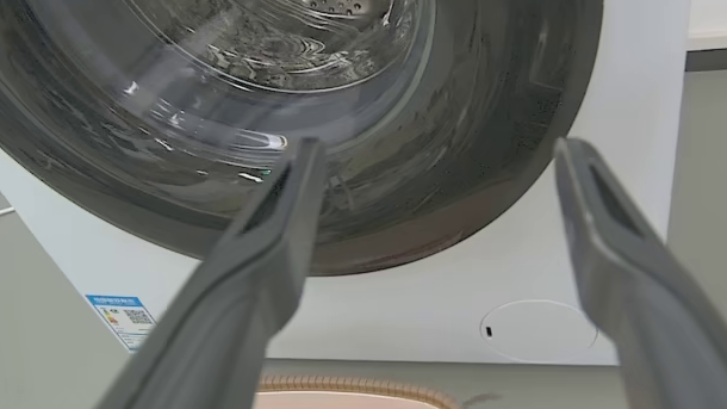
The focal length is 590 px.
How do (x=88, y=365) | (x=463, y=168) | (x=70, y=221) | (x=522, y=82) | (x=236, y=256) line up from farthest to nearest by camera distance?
(x=88, y=365)
(x=70, y=221)
(x=463, y=168)
(x=522, y=82)
(x=236, y=256)

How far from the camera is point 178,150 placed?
50.2 centimetres

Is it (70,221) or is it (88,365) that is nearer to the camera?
(70,221)

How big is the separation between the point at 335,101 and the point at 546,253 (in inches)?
8.83

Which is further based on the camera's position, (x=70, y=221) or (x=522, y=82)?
(x=70, y=221)

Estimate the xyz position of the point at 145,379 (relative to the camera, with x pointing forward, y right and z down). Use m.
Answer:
(0.077, -0.026, 0.021)

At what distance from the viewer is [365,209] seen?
1.534ft

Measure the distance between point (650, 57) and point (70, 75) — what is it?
0.43 m

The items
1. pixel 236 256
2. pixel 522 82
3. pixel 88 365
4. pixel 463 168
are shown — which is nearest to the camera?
pixel 236 256

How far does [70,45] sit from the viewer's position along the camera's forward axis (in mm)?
467

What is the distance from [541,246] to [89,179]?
38.4cm

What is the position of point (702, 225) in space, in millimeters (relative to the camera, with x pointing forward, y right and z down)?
(727, 437, 30)

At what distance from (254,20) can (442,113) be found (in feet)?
0.60

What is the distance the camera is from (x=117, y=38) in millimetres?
481

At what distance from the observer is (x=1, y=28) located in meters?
0.45

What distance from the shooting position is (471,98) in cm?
37.8

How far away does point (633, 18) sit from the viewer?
0.34 m

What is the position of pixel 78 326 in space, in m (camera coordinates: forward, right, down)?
(0.902, -0.397, 0.166)

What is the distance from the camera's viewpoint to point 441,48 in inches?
14.60

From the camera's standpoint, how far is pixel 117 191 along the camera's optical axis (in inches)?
20.55

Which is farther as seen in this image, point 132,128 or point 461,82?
point 132,128

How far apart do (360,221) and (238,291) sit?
1.261ft

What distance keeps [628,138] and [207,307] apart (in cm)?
38.7
